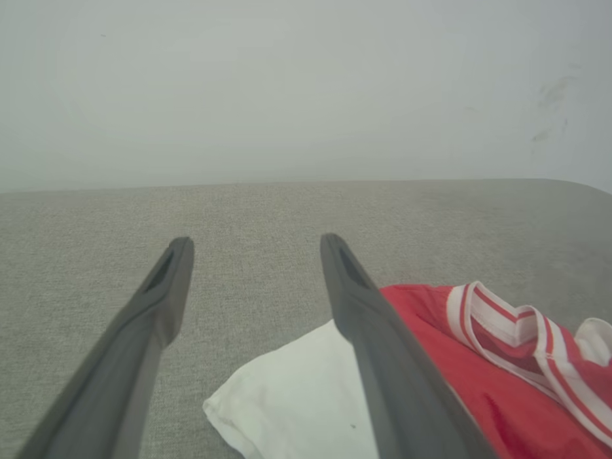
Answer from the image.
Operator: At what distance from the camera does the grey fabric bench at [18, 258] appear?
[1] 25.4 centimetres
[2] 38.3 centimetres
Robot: [1]
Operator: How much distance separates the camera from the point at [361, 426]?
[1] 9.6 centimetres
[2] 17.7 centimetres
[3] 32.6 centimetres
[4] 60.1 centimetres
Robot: [2]
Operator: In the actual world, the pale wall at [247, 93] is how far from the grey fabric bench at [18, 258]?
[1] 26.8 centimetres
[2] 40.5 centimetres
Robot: [2]
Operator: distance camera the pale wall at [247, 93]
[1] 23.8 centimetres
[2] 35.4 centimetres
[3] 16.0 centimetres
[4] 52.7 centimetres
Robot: [4]
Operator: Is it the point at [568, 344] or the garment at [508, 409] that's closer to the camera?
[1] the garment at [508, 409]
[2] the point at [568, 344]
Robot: [1]
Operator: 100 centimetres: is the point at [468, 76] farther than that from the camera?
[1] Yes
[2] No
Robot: [2]
